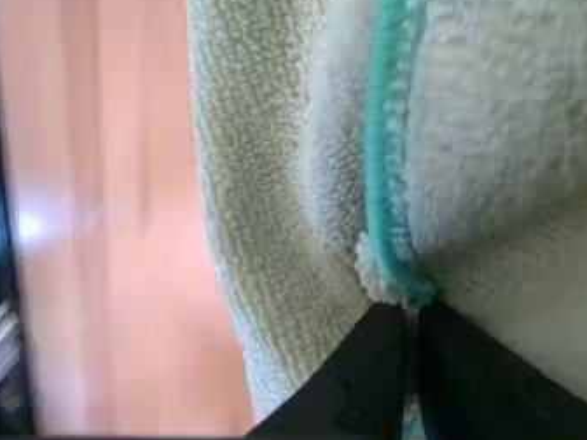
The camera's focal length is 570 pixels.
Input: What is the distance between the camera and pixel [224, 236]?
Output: It's about 12.9 centimetres away.
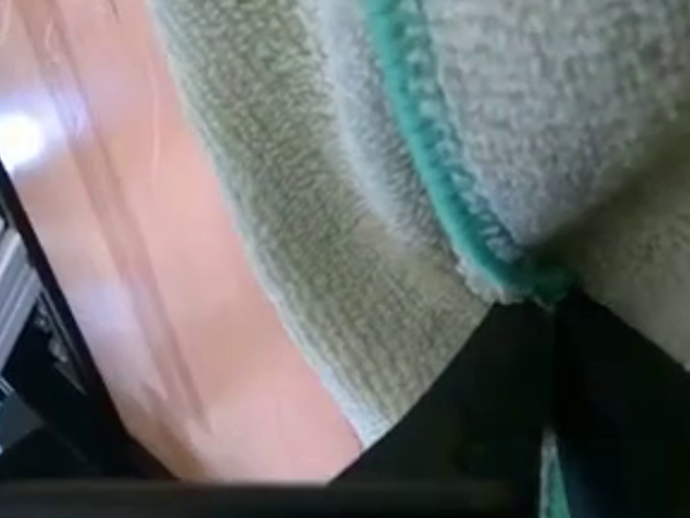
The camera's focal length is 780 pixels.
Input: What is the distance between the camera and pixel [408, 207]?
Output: It's about 11.5 centimetres away.
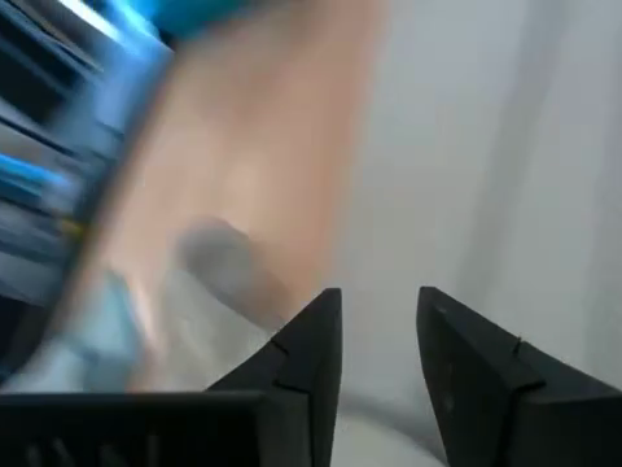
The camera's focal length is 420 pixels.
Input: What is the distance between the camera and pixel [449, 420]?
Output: It's about 7.6 centimetres away.
